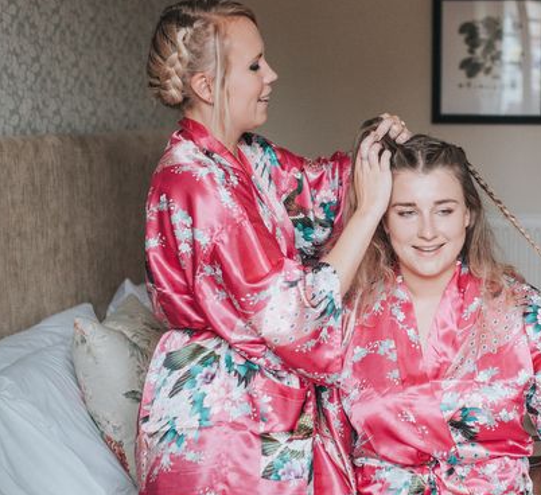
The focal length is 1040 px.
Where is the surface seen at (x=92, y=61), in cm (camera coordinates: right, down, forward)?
(-53, -56, 319)

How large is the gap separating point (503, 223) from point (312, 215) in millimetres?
3123

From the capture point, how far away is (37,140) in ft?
8.57

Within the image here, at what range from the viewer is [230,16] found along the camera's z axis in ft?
5.96

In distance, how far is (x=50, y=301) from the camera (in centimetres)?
264

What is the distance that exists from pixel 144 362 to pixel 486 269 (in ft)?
2.44

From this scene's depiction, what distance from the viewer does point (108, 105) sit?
3329 mm

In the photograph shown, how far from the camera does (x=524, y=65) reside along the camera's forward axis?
15.9 feet

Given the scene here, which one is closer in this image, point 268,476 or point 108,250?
point 268,476

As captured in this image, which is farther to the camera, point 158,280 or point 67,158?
point 67,158

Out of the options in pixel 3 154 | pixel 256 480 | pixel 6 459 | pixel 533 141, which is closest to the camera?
pixel 256 480

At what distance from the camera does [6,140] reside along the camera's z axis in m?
2.45

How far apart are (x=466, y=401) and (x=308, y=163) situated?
22.0 inches

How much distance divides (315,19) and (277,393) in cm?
357

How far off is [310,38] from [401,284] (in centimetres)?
328

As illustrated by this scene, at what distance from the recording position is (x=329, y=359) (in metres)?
1.70

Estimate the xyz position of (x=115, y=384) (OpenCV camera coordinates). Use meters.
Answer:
(-0.31, 0.28, 2.12)

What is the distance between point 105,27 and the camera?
3.30m

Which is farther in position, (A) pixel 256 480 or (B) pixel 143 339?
(B) pixel 143 339

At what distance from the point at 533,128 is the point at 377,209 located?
3.33 m

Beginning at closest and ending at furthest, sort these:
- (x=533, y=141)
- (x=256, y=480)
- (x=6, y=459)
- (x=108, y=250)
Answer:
(x=256, y=480) < (x=6, y=459) < (x=108, y=250) < (x=533, y=141)

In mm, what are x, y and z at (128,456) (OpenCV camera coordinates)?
(-286, 423, 2107)

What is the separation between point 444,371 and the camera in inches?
71.5
